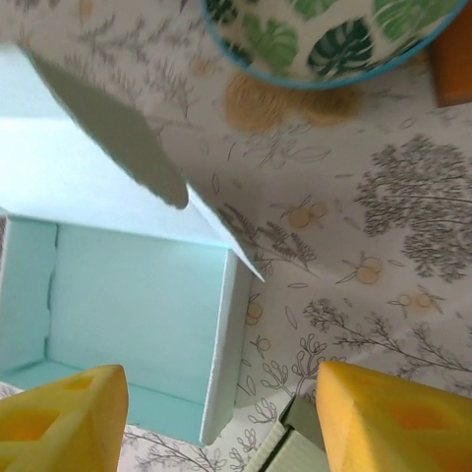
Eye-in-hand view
How far are the fingers' ends from the paper box at pixel column 126, row 272 in millimetres? 176 mm.
how far is the leaf-patterned bowl at pixel column 291, row 43 in front of gripper along the direction its pointing
Answer in millimetres. 170 mm.
Find the gripper displacement, left-right and up-down in the camera view, that aligns it with the leaf-patterned bowl at pixel column 291, row 43. Answer in millimetres. Right 42 mm / up 79 mm.
